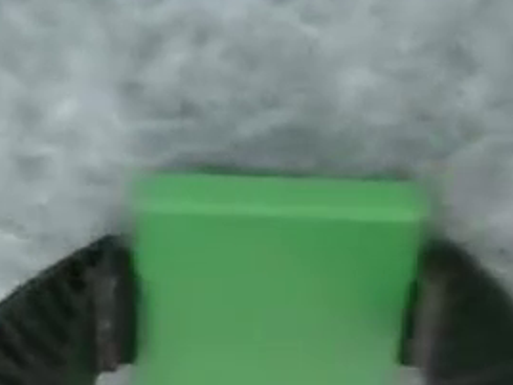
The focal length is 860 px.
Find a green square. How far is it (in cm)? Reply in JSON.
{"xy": [274, 282], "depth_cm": 10.7}
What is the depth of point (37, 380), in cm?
9.4
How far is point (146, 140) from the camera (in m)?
0.11
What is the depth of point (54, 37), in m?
0.10
